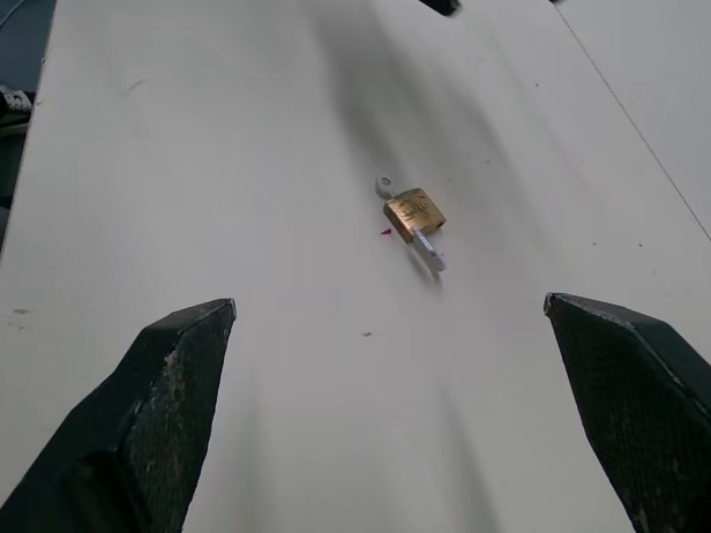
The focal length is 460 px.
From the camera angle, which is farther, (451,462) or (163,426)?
(451,462)

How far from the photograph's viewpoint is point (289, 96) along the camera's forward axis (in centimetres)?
26.3

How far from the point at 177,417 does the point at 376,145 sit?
0.712ft

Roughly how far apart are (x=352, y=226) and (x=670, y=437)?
176 mm

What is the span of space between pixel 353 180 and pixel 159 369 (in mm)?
190

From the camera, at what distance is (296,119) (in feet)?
0.84

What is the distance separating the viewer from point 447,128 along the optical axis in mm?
285

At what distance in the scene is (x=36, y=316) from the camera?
171mm

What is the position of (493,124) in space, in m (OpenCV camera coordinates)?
(0.090, -0.093, 0.299)

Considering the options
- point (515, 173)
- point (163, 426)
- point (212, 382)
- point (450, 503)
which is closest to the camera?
point (163, 426)

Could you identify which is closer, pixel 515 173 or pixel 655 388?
pixel 655 388

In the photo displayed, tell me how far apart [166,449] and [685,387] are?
74 millimetres

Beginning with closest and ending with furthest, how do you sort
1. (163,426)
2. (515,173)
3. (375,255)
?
1. (163,426)
2. (375,255)
3. (515,173)

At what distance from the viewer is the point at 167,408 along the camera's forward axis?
66 mm

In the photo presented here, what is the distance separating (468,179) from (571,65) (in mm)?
175

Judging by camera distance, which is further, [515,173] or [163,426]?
[515,173]

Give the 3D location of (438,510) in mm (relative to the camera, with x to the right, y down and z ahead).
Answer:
(32, 93, 173)

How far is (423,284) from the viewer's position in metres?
0.22

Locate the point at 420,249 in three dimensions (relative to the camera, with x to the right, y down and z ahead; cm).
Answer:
(3.2, -0.8, 22.9)

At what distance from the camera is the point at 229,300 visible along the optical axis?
10.2cm

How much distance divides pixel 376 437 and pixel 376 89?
8.19 inches

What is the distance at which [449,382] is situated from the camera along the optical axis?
0.654 feet

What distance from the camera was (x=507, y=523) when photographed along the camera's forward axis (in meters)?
0.18
